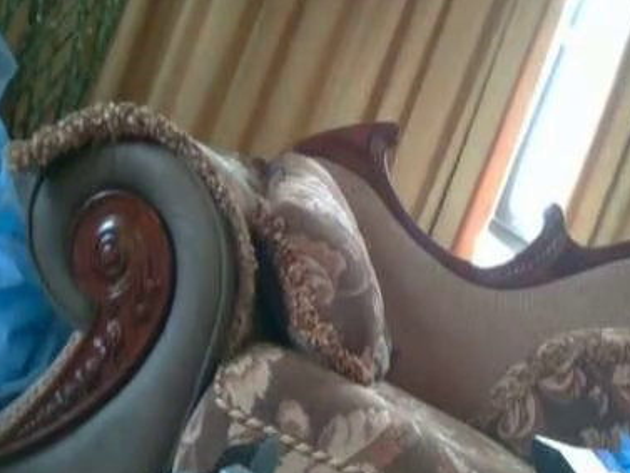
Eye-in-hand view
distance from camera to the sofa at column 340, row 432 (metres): 0.77
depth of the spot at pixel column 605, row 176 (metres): 2.19
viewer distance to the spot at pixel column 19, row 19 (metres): 1.95
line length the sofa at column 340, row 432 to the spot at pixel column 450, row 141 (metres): 1.54
